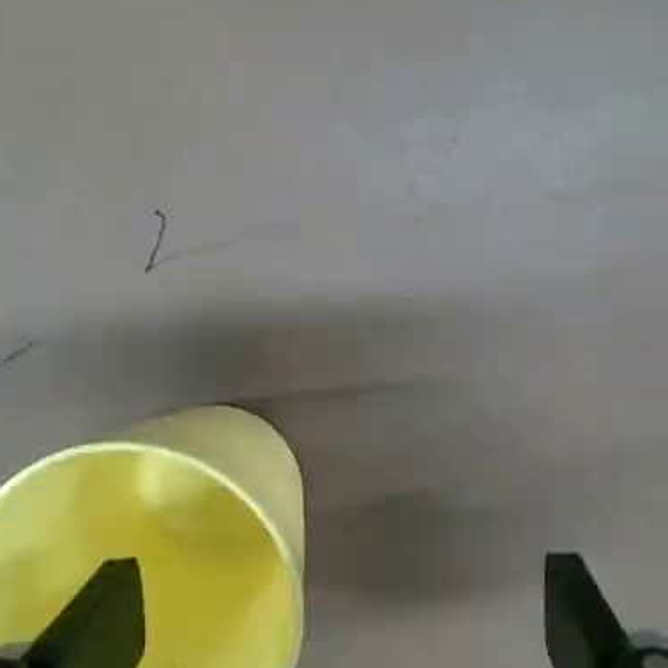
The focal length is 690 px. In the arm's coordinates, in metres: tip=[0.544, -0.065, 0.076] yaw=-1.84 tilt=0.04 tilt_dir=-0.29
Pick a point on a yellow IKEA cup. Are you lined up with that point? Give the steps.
Yellow IKEA cup: pixel (195, 493)
Where the gripper would land: (362, 467)
Error right in the image: about -0.055 m
Error up in the image: about -0.007 m
Image right, in the arm's axes = (cos(yaw), sin(yaw)) = (cos(-1.84), sin(-1.84)) = (-0.266, -0.964)
Image up, in the arm's axes = (-sin(yaw), cos(yaw)) = (0.964, -0.266)
Move = error right * image right + error up * image up = -0.055 * (-0.266, -0.964) + (-0.007) * (0.964, -0.266) = (0.008, 0.055) m
Target = tip + move = (0.544, -0.065) + (0.008, 0.055) = (0.552, -0.010) m
Length of the move = sqrt(0.008^2 + 0.055^2) = 0.056 m
Lined up (within 0.02 m)? 0.056 >= 0.02, so no
